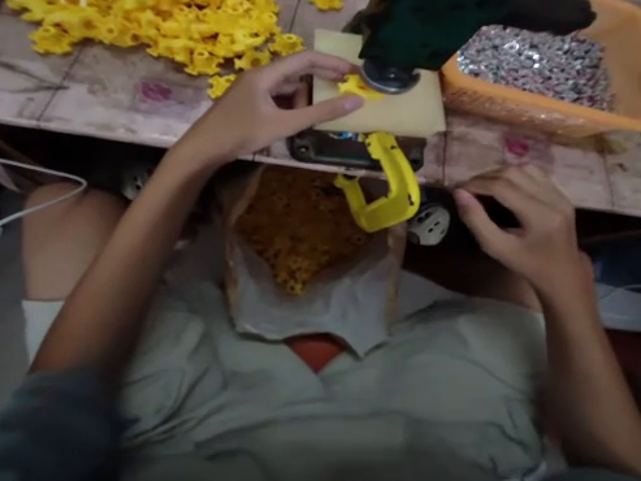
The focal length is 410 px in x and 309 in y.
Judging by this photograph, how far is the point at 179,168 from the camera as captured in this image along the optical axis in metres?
0.277

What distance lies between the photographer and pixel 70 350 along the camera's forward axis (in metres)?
0.320

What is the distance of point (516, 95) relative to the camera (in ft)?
1.081

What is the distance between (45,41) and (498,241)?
1.399 feet

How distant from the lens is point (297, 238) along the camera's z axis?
82.1 cm

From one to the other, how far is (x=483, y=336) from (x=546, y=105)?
0.315 metres

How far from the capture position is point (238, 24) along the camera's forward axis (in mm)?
310

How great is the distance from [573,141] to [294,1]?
0.348 meters

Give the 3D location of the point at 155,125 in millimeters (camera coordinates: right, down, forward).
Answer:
(-138, -125, 316)

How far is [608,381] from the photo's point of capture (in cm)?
35.8

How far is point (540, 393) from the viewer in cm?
44.0

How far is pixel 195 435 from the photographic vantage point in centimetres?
40.7

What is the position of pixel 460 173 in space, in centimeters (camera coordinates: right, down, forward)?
(12.7, -8.1, 36.4)

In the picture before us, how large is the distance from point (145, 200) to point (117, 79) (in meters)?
0.156

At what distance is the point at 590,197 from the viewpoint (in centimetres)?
38.9

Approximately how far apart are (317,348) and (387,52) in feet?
1.619

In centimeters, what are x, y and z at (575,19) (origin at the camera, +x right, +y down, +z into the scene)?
(15.0, -17.0, 20.9)
